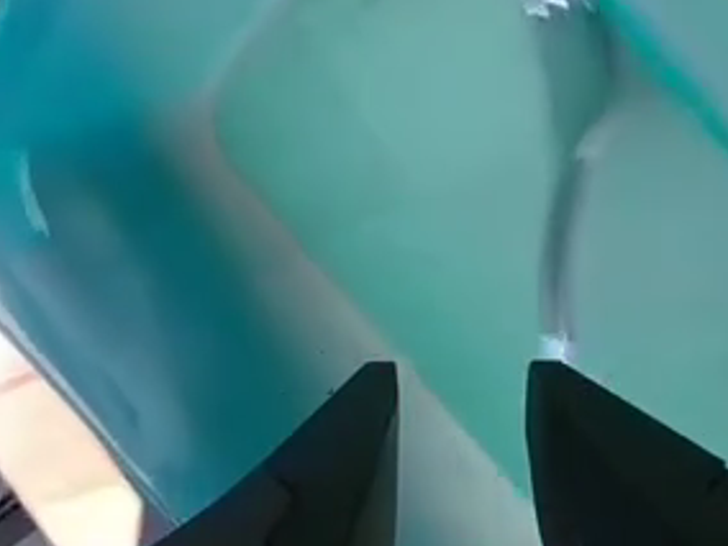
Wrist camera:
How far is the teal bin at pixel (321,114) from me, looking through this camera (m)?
0.179
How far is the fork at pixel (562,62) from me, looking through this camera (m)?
0.151
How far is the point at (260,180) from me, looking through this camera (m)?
0.195
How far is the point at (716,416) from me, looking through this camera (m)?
0.169
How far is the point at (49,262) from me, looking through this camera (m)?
0.166
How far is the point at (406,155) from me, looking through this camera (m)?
0.175
